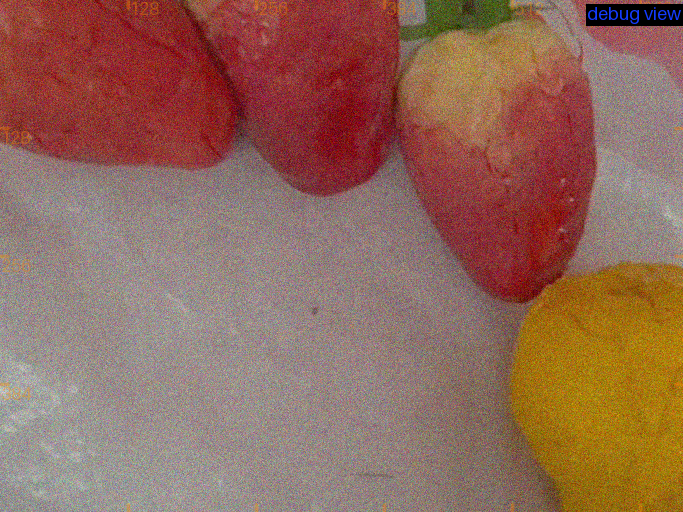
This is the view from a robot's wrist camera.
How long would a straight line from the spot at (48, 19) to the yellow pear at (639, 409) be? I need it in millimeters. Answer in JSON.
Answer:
{"result_mm": 152}
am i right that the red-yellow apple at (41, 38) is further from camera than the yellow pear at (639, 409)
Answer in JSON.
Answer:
{"result": false}
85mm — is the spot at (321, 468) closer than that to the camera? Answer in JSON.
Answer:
{"result": false}
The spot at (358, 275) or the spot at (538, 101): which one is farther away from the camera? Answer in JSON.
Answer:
{"result": "spot at (358, 275)"}
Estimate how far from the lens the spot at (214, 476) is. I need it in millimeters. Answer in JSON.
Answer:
{"result_mm": 182}
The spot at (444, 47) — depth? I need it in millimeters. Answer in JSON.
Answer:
{"result_mm": 174}
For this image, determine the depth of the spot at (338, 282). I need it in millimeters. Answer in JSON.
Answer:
{"result_mm": 204}
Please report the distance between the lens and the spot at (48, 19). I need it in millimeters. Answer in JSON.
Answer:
{"result_mm": 138}
